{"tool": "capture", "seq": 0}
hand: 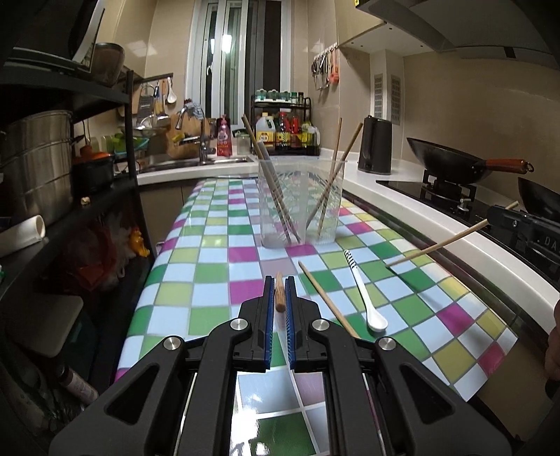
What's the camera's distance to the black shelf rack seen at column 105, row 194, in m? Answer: about 0.561 metres
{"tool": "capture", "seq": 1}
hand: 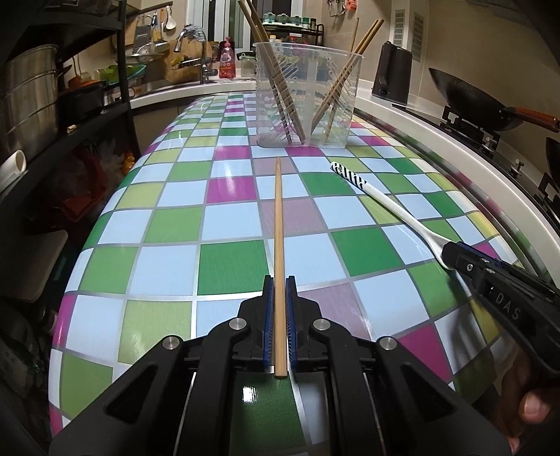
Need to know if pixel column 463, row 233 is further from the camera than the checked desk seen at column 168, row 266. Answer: yes
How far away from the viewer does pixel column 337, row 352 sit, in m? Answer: about 0.061 metres
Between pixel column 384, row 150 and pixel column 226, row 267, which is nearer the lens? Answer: pixel column 226, row 267
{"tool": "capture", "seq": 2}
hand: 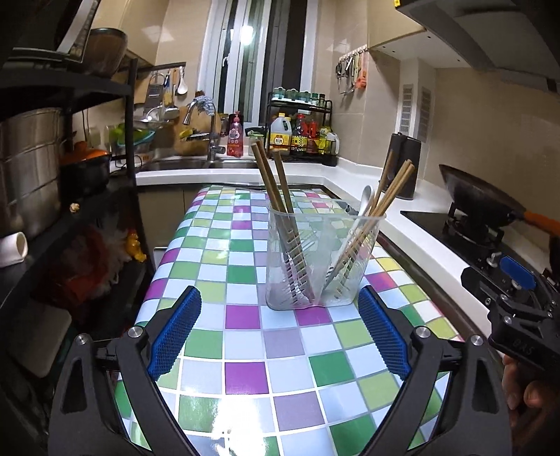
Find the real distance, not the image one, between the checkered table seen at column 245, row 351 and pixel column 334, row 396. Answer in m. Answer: about 0.120 metres
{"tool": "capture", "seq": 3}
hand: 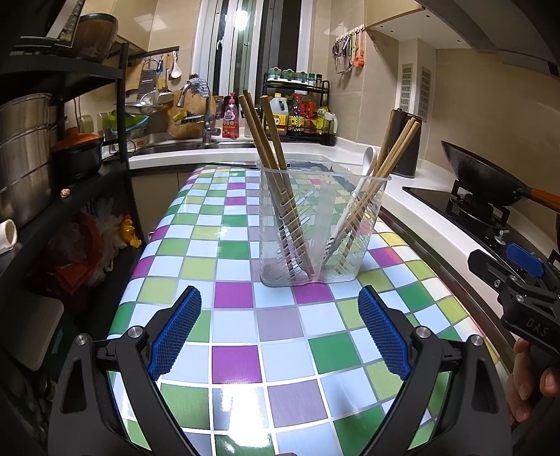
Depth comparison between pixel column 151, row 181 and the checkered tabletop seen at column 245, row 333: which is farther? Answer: pixel column 151, row 181
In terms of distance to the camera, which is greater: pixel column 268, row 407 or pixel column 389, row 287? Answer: pixel column 389, row 287
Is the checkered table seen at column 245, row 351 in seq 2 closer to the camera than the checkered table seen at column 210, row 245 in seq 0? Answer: yes
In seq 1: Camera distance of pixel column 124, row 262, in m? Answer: about 0.131 metres
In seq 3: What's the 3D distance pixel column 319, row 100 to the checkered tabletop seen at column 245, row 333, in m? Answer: about 1.401 metres
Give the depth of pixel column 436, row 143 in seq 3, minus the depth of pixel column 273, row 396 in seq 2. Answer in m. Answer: 0.643 metres
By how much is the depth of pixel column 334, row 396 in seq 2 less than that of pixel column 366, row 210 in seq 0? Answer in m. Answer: 0.418 metres
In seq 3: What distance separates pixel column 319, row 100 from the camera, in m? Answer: about 1.207 metres
